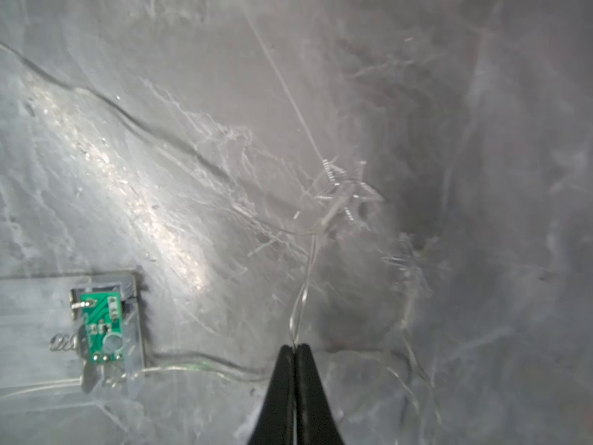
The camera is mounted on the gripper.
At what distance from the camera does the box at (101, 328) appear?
10.7 centimetres.
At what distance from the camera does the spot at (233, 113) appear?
10.6 centimetres.
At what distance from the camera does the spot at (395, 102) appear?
11.9 centimetres.
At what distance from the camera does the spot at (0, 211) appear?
9.7 centimetres.
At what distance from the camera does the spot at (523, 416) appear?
16.7 centimetres.
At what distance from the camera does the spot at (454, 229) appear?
13.6 centimetres.
